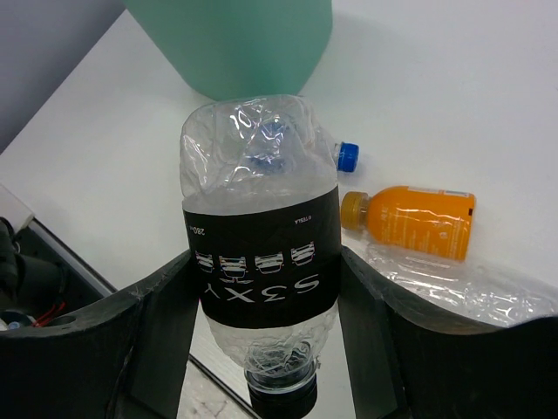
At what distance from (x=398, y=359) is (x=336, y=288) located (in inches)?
2.43

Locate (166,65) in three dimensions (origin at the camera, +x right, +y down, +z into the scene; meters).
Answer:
(-0.174, -0.225, 0.523)

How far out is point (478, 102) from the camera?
386mm

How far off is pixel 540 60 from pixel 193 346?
50.1cm

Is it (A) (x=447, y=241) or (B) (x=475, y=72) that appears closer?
(A) (x=447, y=241)

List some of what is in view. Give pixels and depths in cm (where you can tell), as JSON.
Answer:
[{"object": "orange bottle", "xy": [417, 220], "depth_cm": 30.0}, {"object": "crumpled black-labelled bottle", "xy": [261, 249], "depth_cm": 11.2}, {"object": "crushed clear bottle", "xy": [462, 288]}]

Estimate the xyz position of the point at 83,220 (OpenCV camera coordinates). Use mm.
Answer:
(-264, 11, 457)

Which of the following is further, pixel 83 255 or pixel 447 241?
pixel 83 255

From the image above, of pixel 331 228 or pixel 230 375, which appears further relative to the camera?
pixel 230 375

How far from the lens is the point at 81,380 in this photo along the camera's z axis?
0.203 ft

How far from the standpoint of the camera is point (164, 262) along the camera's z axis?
40.8cm

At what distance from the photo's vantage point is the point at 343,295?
5.14 inches

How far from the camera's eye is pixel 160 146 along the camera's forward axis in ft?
1.542

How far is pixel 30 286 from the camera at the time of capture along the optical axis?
0.365 metres

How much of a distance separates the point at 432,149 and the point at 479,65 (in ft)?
0.414

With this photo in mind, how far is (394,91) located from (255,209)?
0.369 m

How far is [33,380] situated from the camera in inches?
2.11

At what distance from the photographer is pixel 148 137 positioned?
1.575 ft
